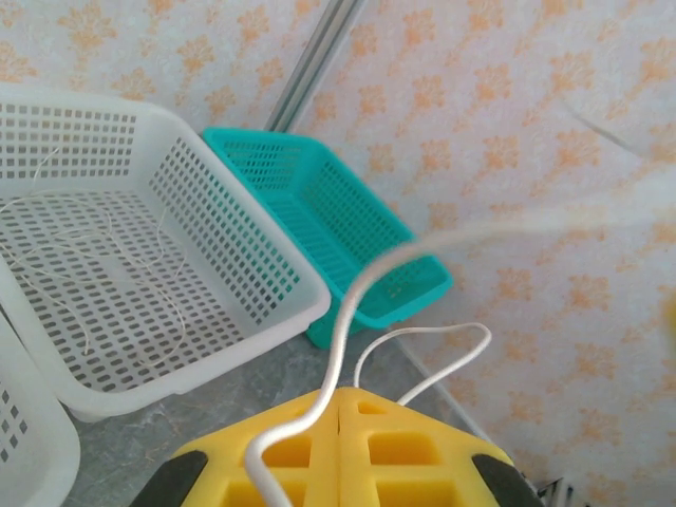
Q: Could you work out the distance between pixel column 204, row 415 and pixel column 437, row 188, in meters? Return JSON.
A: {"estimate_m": 0.45}
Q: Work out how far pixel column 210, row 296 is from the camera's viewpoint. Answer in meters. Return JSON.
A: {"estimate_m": 0.48}
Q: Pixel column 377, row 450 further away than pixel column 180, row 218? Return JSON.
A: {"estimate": false}
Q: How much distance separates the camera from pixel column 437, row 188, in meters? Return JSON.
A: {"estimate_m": 0.64}
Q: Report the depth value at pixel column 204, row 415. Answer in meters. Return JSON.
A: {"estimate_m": 0.38}
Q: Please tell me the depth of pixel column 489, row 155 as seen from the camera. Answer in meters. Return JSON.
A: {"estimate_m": 0.59}
